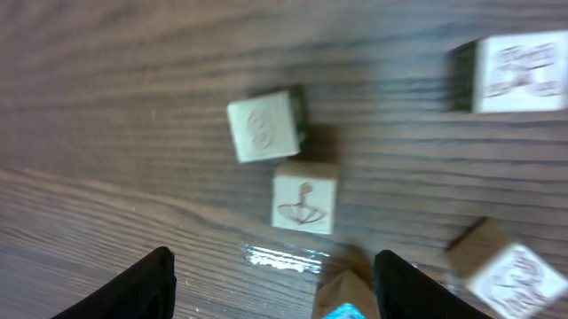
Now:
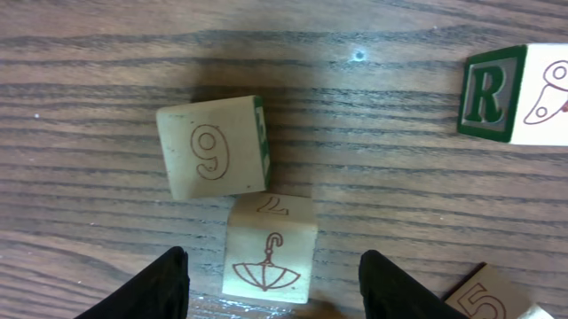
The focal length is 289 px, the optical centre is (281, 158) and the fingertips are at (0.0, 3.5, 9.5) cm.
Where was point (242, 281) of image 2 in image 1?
[285, 217]
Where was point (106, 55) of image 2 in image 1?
[194, 71]
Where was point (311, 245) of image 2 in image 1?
[333, 193]
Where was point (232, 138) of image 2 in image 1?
[274, 121]
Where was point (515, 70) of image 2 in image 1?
[473, 58]
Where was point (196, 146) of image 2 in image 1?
[252, 128]
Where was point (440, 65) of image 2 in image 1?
[434, 55]
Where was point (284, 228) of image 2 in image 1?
[313, 180]
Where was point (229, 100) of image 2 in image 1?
[271, 96]
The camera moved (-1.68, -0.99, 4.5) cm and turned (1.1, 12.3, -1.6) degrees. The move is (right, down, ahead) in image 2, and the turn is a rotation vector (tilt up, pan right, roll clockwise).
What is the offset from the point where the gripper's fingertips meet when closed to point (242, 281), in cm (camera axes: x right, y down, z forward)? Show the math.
In image 1: (285, 217)
Lens distortion: small
Corrected for the turn = (285, 217) rotated by (-1.1, -12.3, 1.6) degrees = (220, 223)
Disparity in y = 223 − 281 = -58 px
Pixels from centre = 223 − 158 = 65 px
Depth = (focal length × move down − pixels from centre × move ahead) / disparity = (289 × (-0.99) − 65 × 4.5) / (-58) = (-286.11 − 292.5) / (-58) = -578.61 / (-58) = 10.0 cm
Right of the camera = (x − centre x) × depth / focal length = (242 − 281) × 10.0 / 289 = -1.3 cm
Down from the camera = (y − centre y) × depth / focal length = (281 − 158) × 10.0 / 289 = 4.3 cm
Offset = (right, down, depth) − fingertips = (-1.3, 4.3, 10.0) − (0.0, 3.5, 9.5) = (-1.3, 0.8, 0.5) cm
Between the fingers? yes
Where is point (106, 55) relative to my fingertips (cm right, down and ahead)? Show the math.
In image 1: (194, 71)
Lens distortion: small
Corrected for the turn = (194, 71) rotated by (-1.1, -12.3, 1.6) degrees = (124, 66)
Disparity in x = 124 − 106 = 18 px
Pixels from centre = 124 − 281 = -157 px
Depth = (focal length × move right − pixels from centre × move ahead) / disparity = (289 × (-1.68) − (-157) × 4.5) / 18 = (-485.52 − (-706.5)) / 18 = 220.98 / 18 = 12.3 cm
Right of the camera = (x − centre x) × depth / focal length = (106 − 281) × 12.3 / 289 = -7.4 cm
Down from the camera = (y − centre y) × depth / focal length = (55 − 158) × 12.3 / 289 = -4.4 cm
Offset = (right, down, depth) − fingertips = (-7.4, -4.4, 12.3) − (0.0, 3.5, 9.5) = (-7.4, -7.9, 2.8) cm
Between the fingers? no
